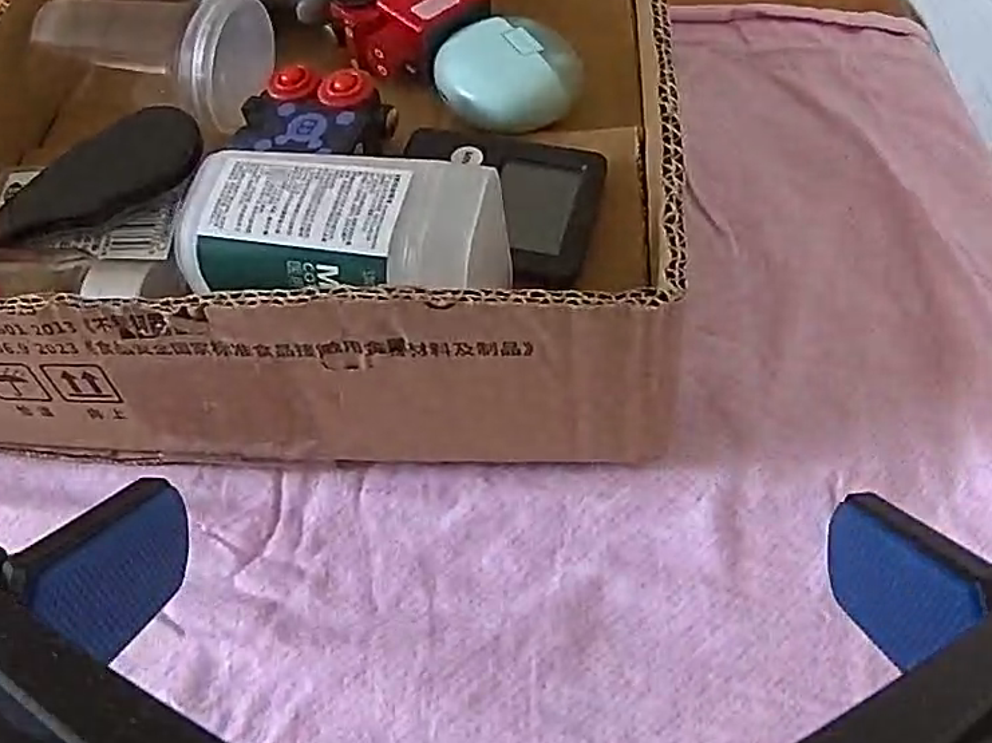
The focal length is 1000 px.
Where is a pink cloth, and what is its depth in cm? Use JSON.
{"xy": [815, 284], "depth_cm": 33.0}
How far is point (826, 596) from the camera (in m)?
0.257
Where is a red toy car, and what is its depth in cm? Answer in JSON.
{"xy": [408, 8], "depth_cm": 37.5}
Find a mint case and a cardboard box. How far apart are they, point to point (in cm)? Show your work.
Mint case: at (502, 76), depth: about 34.9 cm
Cardboard box: at (304, 383), depth: about 25.5 cm
Difference in the image plane: about 11.0 cm
Depth difference = 34.9 - 25.5 = 9.4 cm
Straight-line distance = sqrt(difference in the image plane^2 + depth difference^2) = sqrt(11.0^2 + 9.4^2) = 14.5 cm
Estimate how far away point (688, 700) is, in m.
0.241
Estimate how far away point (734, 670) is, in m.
0.245
